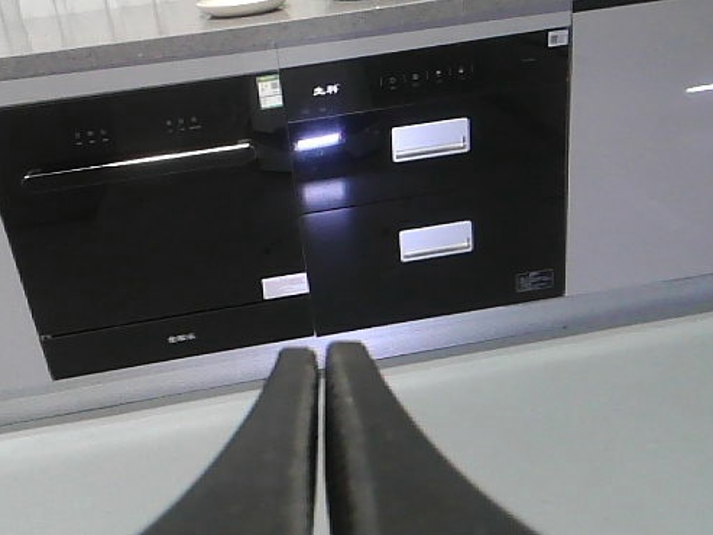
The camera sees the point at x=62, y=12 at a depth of 1.82 metres.
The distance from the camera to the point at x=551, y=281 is 1.70 metres.
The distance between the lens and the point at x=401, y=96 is 1.43 metres.
